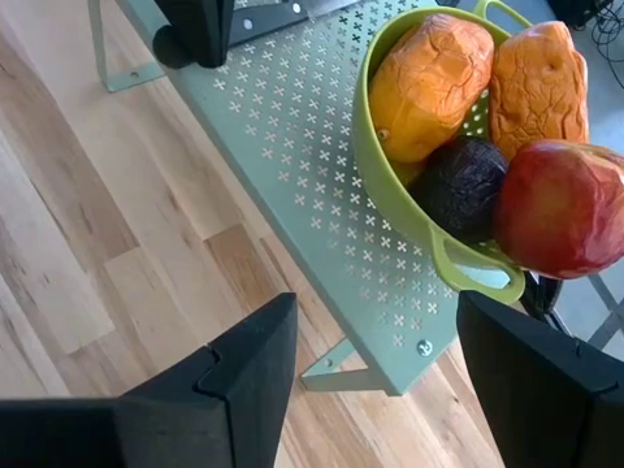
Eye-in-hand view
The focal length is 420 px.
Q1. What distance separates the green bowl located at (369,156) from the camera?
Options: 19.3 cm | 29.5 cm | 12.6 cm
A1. 19.3 cm

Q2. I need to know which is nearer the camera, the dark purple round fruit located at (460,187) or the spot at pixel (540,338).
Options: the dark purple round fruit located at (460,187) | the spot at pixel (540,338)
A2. the spot at pixel (540,338)

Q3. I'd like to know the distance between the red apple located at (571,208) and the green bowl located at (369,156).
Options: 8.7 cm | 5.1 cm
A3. 8.7 cm

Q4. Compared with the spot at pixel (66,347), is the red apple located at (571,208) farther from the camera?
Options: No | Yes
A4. No

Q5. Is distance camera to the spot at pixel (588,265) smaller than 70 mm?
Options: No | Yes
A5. No

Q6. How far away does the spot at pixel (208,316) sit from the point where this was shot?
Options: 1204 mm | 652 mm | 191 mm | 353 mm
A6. 353 mm

